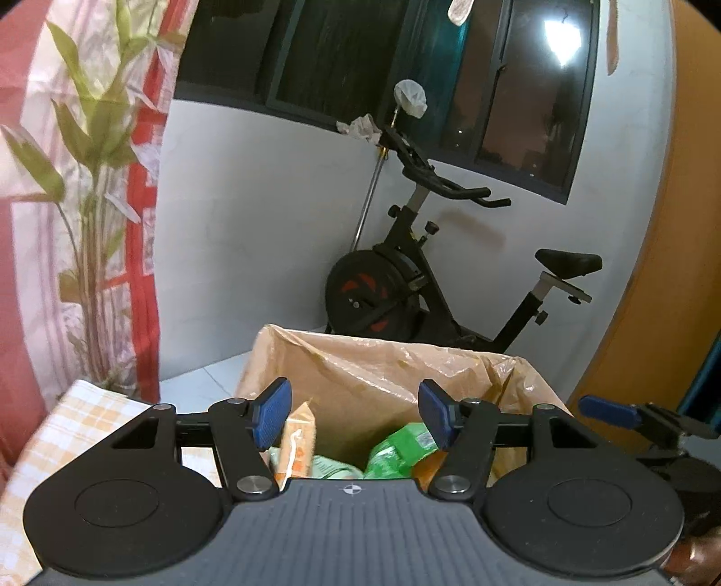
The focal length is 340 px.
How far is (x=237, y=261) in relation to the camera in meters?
1.192

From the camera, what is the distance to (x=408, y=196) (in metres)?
1.556

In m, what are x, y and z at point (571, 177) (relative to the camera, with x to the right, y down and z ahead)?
(0.876, -0.504, 1.061)

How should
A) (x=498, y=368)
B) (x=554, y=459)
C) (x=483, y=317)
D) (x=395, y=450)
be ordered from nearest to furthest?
(x=554, y=459)
(x=395, y=450)
(x=498, y=368)
(x=483, y=317)

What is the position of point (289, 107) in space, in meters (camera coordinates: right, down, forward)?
(-0.247, -0.779, 1.149)

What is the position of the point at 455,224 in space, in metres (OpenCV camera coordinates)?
(0.461, -0.354, 1.410)

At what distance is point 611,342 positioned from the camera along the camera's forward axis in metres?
0.629

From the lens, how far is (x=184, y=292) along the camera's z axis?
3.464ft

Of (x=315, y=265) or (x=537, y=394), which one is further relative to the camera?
(x=315, y=265)

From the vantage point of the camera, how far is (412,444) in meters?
0.305

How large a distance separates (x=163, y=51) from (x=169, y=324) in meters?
0.886

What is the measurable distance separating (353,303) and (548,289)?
2.634 feet

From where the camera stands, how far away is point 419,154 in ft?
4.068

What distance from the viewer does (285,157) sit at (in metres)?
1.158

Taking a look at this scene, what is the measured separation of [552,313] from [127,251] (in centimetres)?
140.1

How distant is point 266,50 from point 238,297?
101.4 cm

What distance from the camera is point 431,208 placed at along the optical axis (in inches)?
57.79

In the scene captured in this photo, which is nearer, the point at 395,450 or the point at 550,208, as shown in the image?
the point at 395,450

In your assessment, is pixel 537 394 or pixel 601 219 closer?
pixel 537 394

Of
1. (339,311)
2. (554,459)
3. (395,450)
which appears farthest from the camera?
(339,311)

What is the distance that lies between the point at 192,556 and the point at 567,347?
143.4cm

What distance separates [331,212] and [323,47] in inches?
31.13

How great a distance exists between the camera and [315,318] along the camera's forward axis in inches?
66.46
